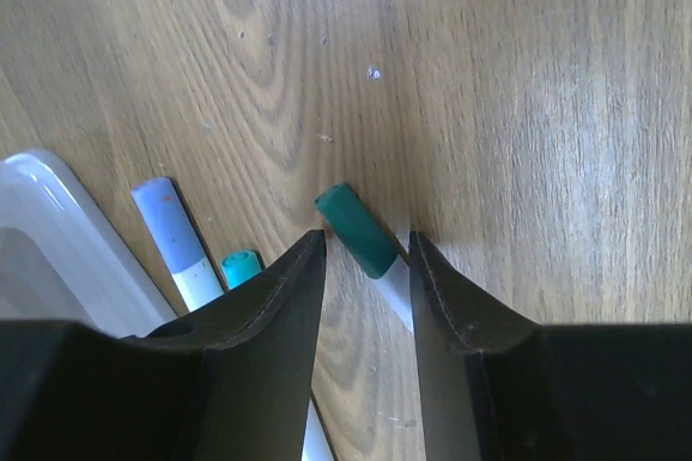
Straight-line range from the fingertips to the blue cap at [156, 196]: 0.069 meters.
Straight-line range from the fingertips to the green cap at [374, 250]: 0.004 meters.
